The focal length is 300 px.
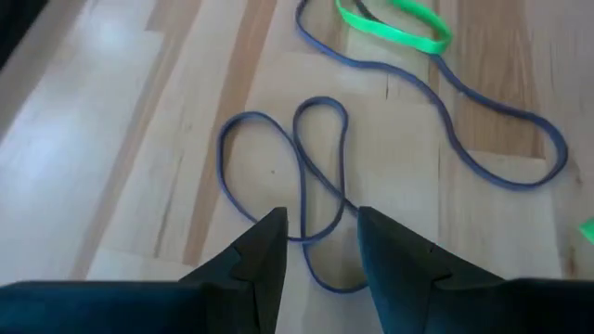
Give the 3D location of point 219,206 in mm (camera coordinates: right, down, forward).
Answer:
(-33, 15, 126)

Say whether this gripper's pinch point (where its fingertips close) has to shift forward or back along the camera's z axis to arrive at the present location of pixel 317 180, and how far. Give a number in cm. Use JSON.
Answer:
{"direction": "forward", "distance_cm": 1.8}

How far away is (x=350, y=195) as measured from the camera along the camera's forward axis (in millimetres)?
124

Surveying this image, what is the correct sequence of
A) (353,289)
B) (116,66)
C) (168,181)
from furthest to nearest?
(116,66) → (168,181) → (353,289)

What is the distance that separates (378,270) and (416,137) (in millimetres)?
70

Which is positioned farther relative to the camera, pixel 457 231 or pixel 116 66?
pixel 116 66

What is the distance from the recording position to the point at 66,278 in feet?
0.39

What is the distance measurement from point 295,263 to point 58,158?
12.2cm

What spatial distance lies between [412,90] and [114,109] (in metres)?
0.15

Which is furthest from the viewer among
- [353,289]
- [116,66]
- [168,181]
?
[116,66]

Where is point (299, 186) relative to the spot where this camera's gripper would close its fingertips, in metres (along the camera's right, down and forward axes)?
(-0.010, -0.012, 0.017)

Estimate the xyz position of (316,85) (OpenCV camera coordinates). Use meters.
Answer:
(0.009, -0.041, 0.146)

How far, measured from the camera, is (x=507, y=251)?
0.11 m

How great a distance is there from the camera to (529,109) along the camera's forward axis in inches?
5.28

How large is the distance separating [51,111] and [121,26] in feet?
0.20

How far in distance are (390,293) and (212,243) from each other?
72mm

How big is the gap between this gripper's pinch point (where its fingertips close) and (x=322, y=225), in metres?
0.01

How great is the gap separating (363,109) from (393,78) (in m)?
0.02

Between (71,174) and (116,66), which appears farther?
(116,66)

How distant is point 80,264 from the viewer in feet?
0.39

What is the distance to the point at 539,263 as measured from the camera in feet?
0.36

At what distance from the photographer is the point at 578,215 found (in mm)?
115

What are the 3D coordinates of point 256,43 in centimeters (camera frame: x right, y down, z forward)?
(-2.3, -6.7, 15.9)

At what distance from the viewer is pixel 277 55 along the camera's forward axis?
0.510ft

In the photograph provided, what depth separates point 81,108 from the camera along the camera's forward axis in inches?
5.92

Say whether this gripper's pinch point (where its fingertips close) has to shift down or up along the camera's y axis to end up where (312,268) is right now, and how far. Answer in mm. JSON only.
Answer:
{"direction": "down", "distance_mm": 19}
